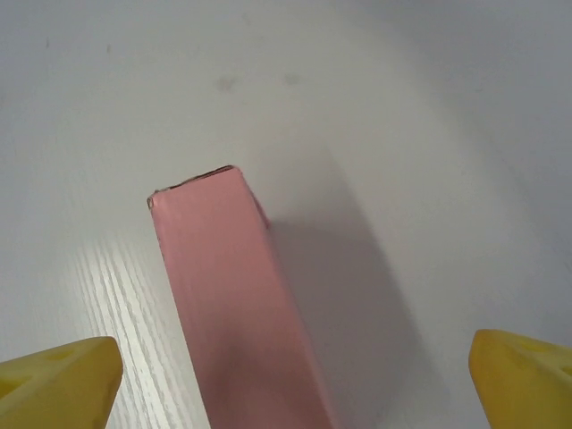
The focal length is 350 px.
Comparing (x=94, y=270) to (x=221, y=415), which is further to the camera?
(x=94, y=270)

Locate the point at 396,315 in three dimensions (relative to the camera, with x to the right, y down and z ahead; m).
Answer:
(0.069, 0.065, 0.221)

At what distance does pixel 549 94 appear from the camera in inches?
10.20

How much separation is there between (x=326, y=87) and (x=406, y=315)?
6.92 inches

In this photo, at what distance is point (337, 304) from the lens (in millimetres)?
225

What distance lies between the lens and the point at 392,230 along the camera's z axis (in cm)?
23.6

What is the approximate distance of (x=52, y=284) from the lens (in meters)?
0.238

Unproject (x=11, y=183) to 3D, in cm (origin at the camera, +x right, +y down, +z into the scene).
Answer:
(-20.9, -2.3, 26.1)

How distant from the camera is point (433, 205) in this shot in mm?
240

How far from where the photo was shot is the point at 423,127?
257 millimetres

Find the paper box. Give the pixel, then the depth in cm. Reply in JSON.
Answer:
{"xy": [241, 304], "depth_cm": 12.8}

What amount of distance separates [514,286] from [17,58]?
0.422 meters

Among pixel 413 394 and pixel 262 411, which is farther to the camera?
pixel 413 394

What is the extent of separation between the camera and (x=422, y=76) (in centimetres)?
26.9

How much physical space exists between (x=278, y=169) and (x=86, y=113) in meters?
0.163

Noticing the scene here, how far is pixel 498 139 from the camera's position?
0.251 metres

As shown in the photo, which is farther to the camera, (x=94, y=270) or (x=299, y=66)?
(x=299, y=66)

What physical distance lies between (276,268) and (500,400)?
79 mm
